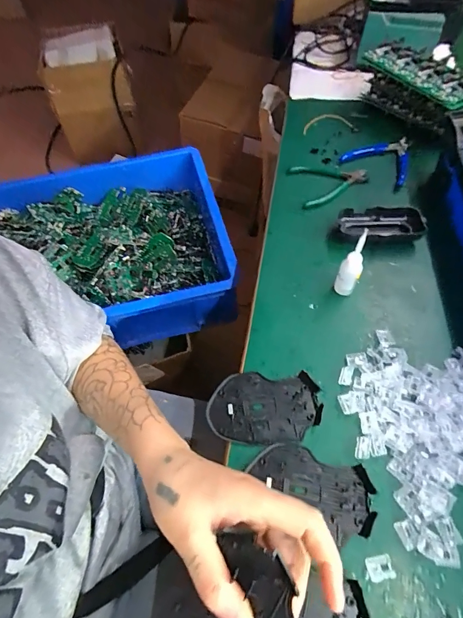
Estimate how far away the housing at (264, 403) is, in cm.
36.3
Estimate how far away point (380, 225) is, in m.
0.466
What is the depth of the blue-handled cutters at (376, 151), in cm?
57.4
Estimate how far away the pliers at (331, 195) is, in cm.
55.6
